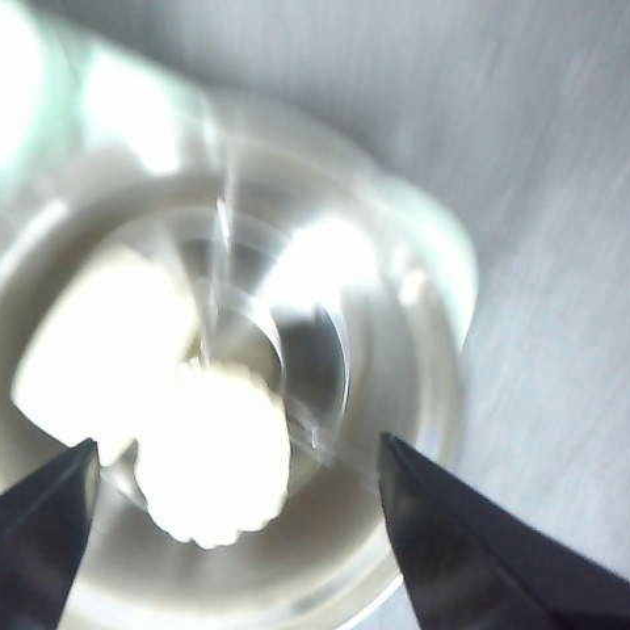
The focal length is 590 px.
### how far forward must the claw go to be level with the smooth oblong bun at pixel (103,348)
59 millimeters.

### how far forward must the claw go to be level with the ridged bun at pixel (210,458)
56 millimeters.

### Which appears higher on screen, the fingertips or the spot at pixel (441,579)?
The fingertips.

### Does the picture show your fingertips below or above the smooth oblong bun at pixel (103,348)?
Below.

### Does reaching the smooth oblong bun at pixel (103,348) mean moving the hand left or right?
Left.

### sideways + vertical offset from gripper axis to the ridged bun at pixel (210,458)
9 millimeters left, 40 millimeters down.

